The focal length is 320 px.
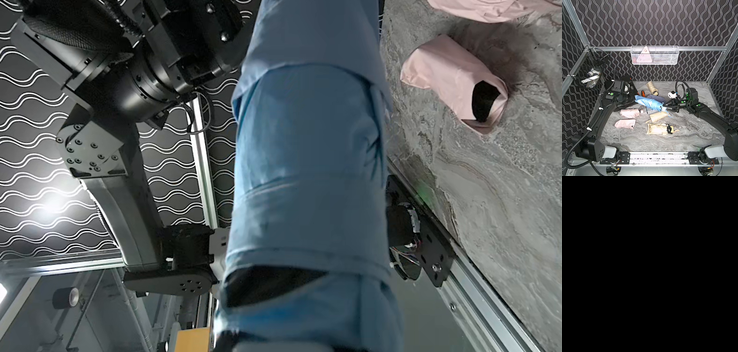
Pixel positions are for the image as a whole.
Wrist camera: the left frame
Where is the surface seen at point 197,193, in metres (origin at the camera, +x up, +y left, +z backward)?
(-0.040, 0.208, -0.793)

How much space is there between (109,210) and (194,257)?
143mm

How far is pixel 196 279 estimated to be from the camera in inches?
18.40

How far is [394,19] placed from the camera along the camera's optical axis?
0.548m

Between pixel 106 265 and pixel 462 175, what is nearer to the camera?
pixel 462 175

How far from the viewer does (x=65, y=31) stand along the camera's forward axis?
262 mm

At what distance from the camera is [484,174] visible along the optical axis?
0.365 m

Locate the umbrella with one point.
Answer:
[308, 163]

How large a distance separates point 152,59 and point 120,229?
226mm

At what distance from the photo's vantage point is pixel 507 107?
1.067ft

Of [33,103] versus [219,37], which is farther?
[33,103]

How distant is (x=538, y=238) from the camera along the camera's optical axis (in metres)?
0.300

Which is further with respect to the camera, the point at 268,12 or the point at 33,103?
the point at 33,103

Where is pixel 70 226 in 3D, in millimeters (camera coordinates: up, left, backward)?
(-118, 524, -794)

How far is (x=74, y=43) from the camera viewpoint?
10.55 inches

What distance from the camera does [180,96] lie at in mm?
306

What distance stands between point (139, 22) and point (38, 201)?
68.9 centimetres

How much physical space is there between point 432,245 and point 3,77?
0.821 meters
